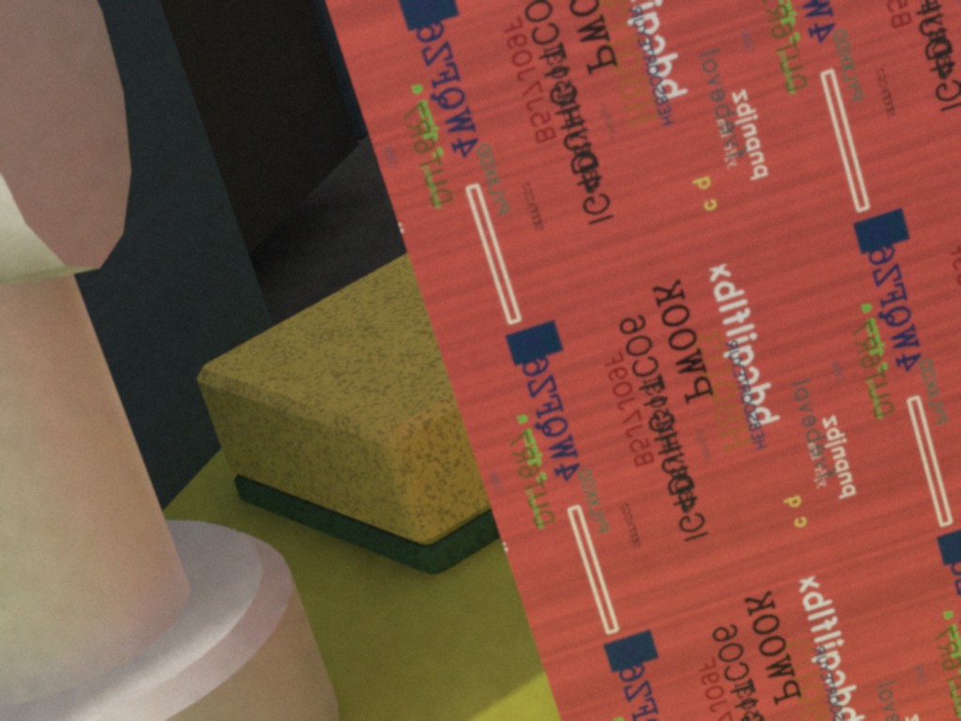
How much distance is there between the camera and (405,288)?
2.137 ft

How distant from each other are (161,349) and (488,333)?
214mm

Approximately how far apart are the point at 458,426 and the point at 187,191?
4.53 inches

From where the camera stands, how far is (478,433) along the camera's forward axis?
0.470m

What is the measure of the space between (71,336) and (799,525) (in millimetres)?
122

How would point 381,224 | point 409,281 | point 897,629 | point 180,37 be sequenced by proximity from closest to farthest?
point 897,629 < point 409,281 < point 180,37 < point 381,224

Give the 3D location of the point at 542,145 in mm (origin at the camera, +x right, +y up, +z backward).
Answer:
(9, 31, -455)

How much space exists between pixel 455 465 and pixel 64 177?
127mm

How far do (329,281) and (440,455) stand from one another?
0.562ft

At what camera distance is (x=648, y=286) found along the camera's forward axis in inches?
18.31

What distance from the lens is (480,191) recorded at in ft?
1.498

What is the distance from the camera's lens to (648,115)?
1.494ft

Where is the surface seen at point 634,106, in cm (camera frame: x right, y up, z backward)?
(2.2, 3.6, -45.5)

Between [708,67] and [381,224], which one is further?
[381,224]

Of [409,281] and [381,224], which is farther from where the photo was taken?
[381,224]

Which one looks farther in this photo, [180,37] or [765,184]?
[180,37]

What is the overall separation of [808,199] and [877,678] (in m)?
0.080

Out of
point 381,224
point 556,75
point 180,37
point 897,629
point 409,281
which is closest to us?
point 556,75

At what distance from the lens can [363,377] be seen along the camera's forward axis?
61.5 centimetres

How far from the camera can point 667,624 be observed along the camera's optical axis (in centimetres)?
48.6

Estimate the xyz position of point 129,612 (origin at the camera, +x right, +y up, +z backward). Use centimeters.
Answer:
(-5.8, -4.2, -52.3)

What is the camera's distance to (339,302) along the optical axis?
655 mm

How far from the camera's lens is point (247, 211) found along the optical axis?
0.747 m
